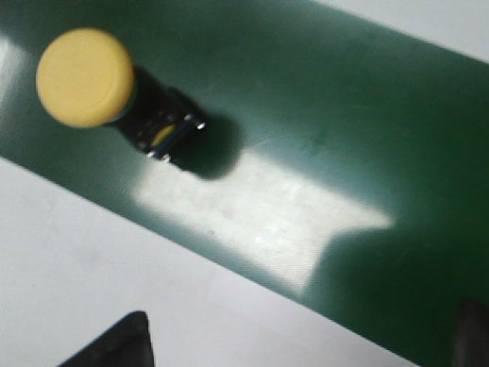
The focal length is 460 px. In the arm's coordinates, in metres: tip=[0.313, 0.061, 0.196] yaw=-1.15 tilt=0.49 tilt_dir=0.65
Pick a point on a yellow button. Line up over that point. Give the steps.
Yellow button: pixel (85, 77)
Spot straight below the gripper: (337, 306)
Error right in the picture ≈ -0.082 m
Error up in the picture ≈ 0.089 m
Picture right, in the arm's axes = (cos(yaw), sin(yaw)) = (cos(-1.15), sin(-1.15)) = (0.408, -0.913)
Picture up, in the arm's axes = (-sin(yaw), cos(yaw)) = (0.913, 0.408)
Move = error right × picture right + error up × picture up = -0.082 × (0.408, -0.913) + 0.089 × (0.913, 0.408) = (0.048, 0.111) m
Goal = tip + move = (0.313, 0.061) + (0.048, 0.111) = (0.361, 0.172) m
Length of the move = √(0.048² + 0.111²) = 0.121 m
Lined up before moving (within 0.02 m)? 0.121 ≥ 0.02, so no
